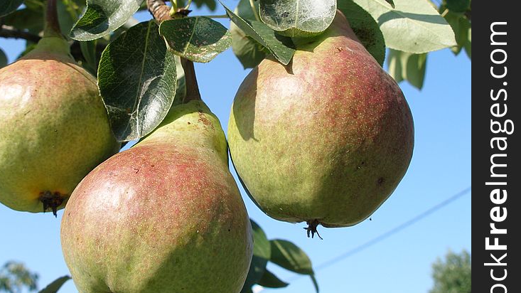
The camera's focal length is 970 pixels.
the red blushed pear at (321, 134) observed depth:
372 mm.
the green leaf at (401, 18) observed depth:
453 mm.
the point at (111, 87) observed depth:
407 mm.
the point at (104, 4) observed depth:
422 mm.
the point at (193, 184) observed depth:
368 mm.
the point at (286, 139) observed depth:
376 mm.
